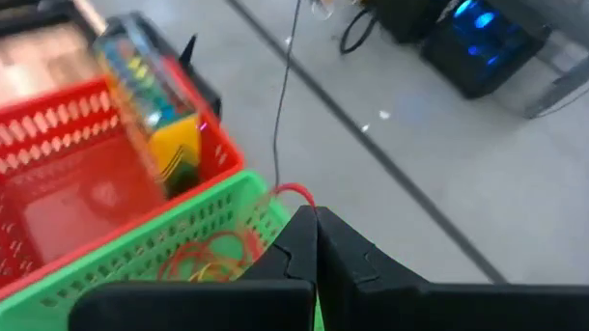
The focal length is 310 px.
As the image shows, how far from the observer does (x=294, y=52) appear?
73.27 inches

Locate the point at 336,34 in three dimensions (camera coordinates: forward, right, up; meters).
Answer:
(2.054, 0.274, 0.864)

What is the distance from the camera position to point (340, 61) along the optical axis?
192.1cm

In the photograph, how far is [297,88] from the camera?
1711 millimetres

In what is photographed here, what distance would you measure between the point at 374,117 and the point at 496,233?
0.84 m

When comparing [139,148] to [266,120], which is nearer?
[139,148]

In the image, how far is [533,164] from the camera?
1882mm

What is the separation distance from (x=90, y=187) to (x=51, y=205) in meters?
0.03

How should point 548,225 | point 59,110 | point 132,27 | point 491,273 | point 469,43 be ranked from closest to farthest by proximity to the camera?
point 132,27
point 59,110
point 491,273
point 548,225
point 469,43

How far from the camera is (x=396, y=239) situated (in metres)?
1.39

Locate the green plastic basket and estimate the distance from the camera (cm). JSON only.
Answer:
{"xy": [163, 256], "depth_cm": 20.6}

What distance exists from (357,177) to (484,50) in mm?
1188

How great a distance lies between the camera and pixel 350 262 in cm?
6.7

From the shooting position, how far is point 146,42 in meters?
0.18

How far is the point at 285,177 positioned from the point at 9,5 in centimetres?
107.6

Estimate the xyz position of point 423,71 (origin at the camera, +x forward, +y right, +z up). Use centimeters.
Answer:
(208.2, 85.4, 62.2)

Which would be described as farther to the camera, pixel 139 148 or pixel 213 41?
pixel 213 41

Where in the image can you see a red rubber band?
(302, 188)

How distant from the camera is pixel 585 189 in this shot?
6.169 feet
